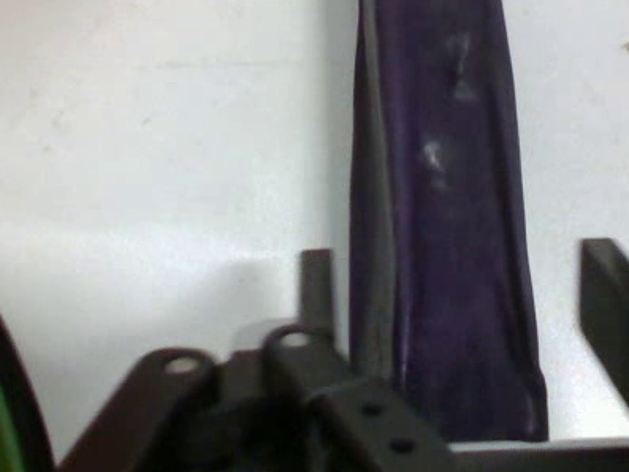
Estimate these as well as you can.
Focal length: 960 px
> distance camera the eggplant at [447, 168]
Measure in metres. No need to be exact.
about 0.19 m
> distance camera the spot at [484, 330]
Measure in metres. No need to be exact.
about 0.19 m
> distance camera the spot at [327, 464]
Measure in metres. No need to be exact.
about 0.13 m
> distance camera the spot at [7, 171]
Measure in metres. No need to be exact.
about 0.22 m
